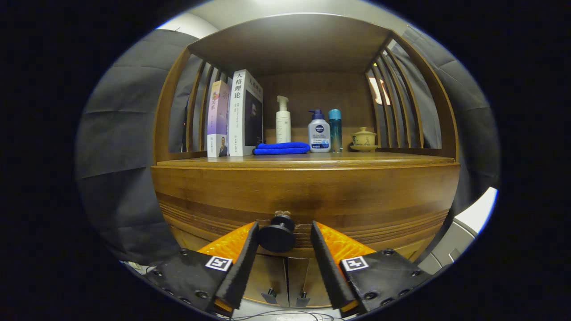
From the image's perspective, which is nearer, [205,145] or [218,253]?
[218,253]

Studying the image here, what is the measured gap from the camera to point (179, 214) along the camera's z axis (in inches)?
7.78

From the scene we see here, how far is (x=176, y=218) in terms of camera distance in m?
0.199

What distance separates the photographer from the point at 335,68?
0.417 metres

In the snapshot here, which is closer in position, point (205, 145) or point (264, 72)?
point (205, 145)

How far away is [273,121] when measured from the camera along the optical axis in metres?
0.502

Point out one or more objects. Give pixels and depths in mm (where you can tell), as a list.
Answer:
- blue-capped pump bottle [319,133]: 379 mm
- round black knob [278,235]: 126 mm
- saucer [363,149]: 383 mm
- countertop [307,159]
- white pump bottle [282,121]: 397 mm
- folded blue cloth [281,148]: 352 mm

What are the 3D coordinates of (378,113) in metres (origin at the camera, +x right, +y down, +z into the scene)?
(0.306, -0.209, 0.403)

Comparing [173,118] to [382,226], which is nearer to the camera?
[382,226]

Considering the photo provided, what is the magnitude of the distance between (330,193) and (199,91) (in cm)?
44.2

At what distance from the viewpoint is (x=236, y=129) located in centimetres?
31.6

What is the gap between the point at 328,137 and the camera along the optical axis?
1.255 feet

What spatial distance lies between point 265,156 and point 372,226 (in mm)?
244

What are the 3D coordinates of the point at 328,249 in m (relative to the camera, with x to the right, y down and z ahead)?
(0.029, 0.071, 0.090)

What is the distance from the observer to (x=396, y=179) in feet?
0.467

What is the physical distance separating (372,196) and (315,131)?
277 mm

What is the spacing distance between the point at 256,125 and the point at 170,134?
0.637 m

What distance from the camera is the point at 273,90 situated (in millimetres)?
491
